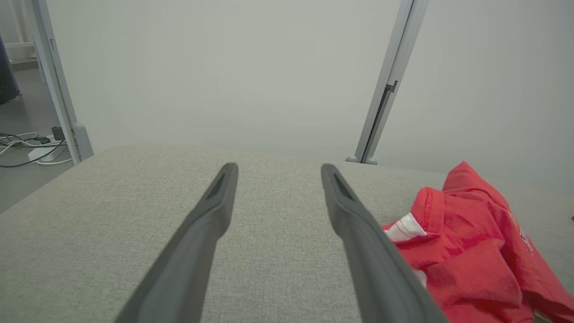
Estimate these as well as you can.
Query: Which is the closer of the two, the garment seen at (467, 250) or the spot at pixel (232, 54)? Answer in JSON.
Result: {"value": "garment seen at (467, 250)"}
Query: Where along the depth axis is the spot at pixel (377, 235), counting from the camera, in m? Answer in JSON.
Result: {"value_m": 0.07}
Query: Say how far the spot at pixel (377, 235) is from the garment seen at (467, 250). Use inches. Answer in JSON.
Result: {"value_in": 7}
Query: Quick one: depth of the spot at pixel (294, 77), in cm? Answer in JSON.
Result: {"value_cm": 64}
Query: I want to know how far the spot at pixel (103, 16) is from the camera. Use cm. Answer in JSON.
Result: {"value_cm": 58}
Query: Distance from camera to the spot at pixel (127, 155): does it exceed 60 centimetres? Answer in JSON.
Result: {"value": false}
